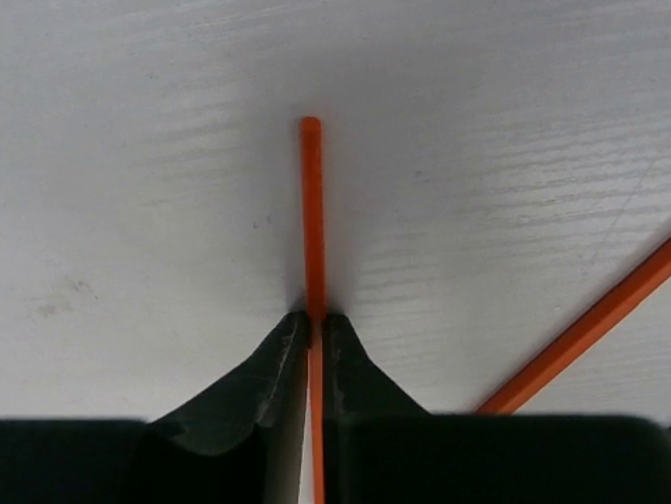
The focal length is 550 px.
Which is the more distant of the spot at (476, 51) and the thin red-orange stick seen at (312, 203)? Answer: thin red-orange stick seen at (312, 203)
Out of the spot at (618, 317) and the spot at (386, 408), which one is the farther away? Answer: spot at (618, 317)
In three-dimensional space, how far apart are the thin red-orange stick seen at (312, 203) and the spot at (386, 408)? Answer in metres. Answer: 0.051
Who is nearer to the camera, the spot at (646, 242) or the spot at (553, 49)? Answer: spot at (553, 49)
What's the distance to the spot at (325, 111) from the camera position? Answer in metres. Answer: 0.103
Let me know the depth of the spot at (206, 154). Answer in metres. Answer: 0.111
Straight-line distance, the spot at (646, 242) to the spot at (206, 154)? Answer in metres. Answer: 0.100
